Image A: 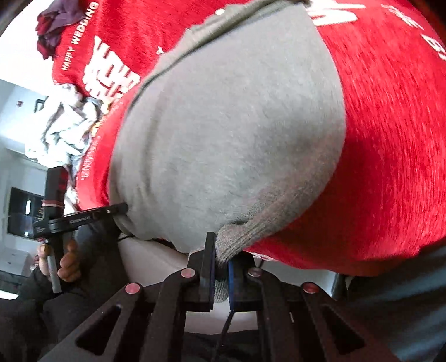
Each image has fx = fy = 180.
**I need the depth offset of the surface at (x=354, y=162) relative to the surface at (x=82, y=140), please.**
-591 mm.

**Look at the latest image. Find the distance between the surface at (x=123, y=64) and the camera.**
526 mm.

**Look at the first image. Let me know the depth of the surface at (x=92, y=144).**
616 mm.

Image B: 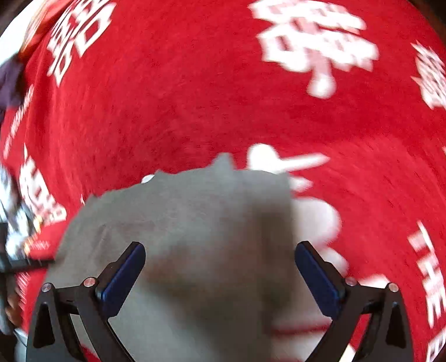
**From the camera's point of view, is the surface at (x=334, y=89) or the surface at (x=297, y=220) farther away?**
The surface at (x=334, y=89).

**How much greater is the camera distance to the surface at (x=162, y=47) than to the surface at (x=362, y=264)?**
91 mm.

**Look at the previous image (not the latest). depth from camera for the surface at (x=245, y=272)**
80 mm.

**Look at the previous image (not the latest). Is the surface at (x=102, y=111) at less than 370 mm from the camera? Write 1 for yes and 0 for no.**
0

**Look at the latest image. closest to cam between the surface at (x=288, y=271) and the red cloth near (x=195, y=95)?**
The surface at (x=288, y=271).

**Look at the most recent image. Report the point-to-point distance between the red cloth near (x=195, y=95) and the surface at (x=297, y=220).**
211 mm.

